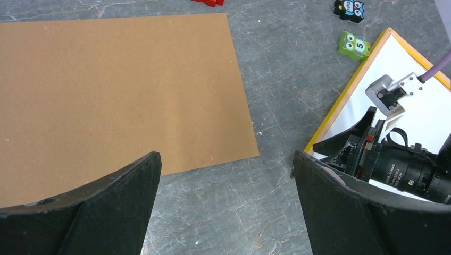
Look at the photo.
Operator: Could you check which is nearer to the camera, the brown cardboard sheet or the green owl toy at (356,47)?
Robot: the brown cardboard sheet
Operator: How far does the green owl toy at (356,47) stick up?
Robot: 1.9 cm
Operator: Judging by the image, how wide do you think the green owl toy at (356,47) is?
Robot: 5.1 cm
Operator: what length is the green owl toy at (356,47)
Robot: 7.3 cm
